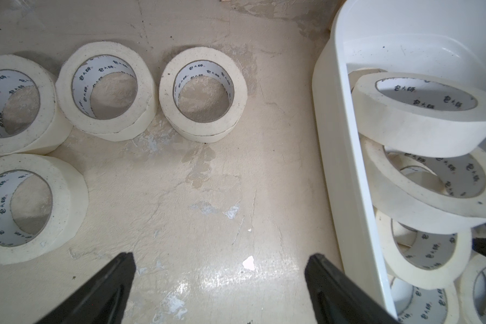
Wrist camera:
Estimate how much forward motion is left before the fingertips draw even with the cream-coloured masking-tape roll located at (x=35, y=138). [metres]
About 0.140 metres along the axis.
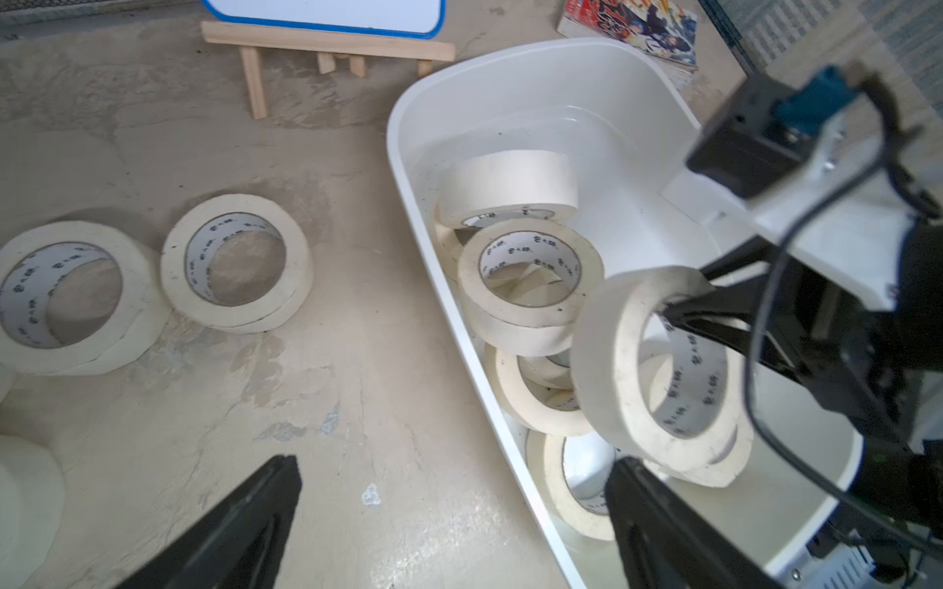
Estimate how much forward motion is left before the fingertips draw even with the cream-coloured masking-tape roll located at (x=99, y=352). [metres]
About 0.137 metres along the axis.
